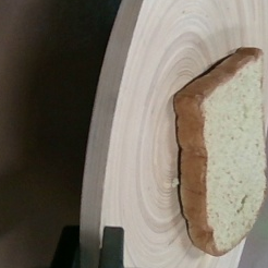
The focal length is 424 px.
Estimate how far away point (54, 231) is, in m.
0.22
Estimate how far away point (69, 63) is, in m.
0.21
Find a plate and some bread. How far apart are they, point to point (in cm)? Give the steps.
Plate: pixel (190, 60), depth ≈ 28.1 cm
Bread: pixel (234, 158), depth ≈ 31.7 cm
Gap in the image plane ≈ 8.0 cm
Depth gap = 31.7 - 28.1 = 3.6 cm
Total distance = √(gap in the image plane² + depth gap²) = √(8.0² + 3.6²) = 8.8 cm
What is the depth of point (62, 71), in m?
0.21
